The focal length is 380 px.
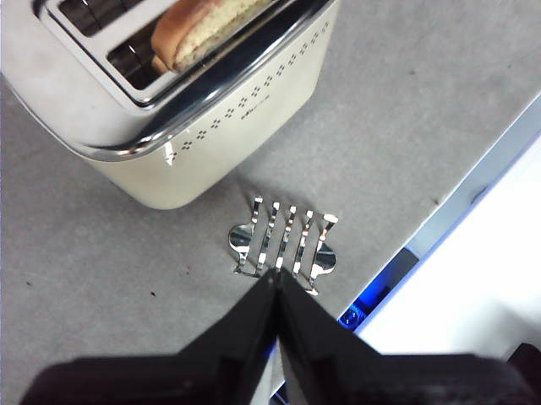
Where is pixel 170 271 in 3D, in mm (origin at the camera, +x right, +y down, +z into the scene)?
(-110, 71, 399)

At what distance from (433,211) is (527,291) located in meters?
0.13

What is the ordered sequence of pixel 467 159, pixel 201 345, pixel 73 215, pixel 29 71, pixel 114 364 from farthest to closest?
pixel 467 159 > pixel 73 215 > pixel 29 71 > pixel 201 345 > pixel 114 364

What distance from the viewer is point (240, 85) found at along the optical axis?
265 mm

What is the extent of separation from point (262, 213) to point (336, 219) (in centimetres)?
8.2

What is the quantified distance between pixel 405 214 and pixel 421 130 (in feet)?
0.35

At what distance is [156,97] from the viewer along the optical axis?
245 millimetres

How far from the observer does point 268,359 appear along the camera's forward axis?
106mm

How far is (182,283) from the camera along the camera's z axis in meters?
0.40

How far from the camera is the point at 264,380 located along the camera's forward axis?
99 millimetres

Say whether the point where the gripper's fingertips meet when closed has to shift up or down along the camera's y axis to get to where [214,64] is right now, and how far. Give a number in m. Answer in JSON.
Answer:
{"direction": "up", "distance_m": 0.119}

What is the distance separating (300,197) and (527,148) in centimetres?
28.1

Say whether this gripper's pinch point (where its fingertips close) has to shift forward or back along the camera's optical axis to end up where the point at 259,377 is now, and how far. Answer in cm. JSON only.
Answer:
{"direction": "back", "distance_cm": 4.0}

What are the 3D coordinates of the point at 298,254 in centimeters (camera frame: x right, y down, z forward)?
(2.4, 5.5, 41.1)

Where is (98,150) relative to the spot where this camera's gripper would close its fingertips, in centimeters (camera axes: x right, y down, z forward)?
(-11.0, -5.9, 10.5)

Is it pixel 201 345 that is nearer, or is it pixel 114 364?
pixel 114 364

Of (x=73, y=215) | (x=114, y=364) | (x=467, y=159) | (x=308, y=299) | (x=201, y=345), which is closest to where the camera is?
(x=114, y=364)

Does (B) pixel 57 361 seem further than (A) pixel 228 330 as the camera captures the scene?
Yes

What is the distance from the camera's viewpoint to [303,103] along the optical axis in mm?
429

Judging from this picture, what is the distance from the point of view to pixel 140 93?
0.24m

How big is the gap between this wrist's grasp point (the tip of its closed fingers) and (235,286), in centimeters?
27.7

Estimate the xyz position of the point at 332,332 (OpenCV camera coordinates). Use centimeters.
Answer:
(1.3, 2.9, 8.6)

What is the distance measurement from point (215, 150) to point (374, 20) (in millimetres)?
303

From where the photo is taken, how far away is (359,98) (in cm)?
45.8

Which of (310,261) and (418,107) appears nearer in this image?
(310,261)

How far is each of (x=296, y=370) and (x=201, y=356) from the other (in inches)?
1.02

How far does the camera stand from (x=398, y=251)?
1.372ft
